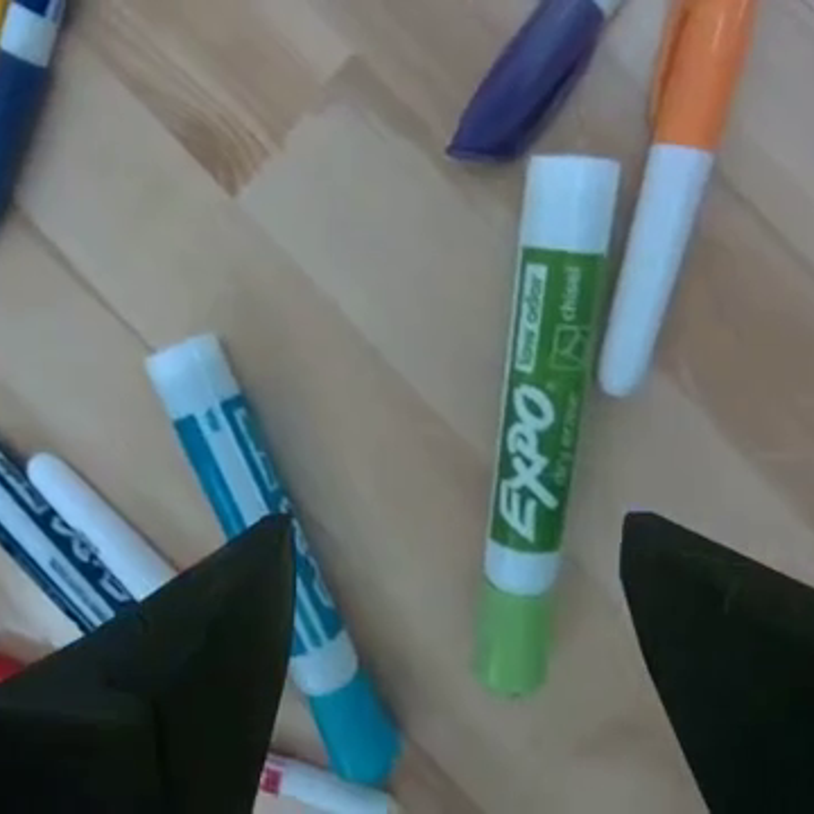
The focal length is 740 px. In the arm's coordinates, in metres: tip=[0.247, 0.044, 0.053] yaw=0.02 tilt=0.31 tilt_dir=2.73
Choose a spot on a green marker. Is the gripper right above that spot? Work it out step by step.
Green marker: at (534, 453)
Going straight down, the gripper lands at: (504, 447)
Offset right in the image ≈ 0.007 m
Offset up in the image ≈ 0.000 m
Image right, in the arm's axes = (cos(yaw), sin(yaw)) = (cos(0.02), sin(0.02)) = (1.000, 0.020)
Image up, in the arm's axes = (-sin(yaw), cos(yaw)) = (-0.020, 1.000)
Move = offset right × image right + offset up × image up = 0.007 × (1.000, 0.020) + 0.000 × (-0.020, 1.000) = (0.007, 0.000) m
Goal = tip + move = (0.247, 0.044) + (0.007, 0.000) = (0.254, 0.044) m
Distance to move = √(0.007² + 0.000²) = 0.007 m
Lined up (within 0.02 m)? 0.007 < 0.02, so yes
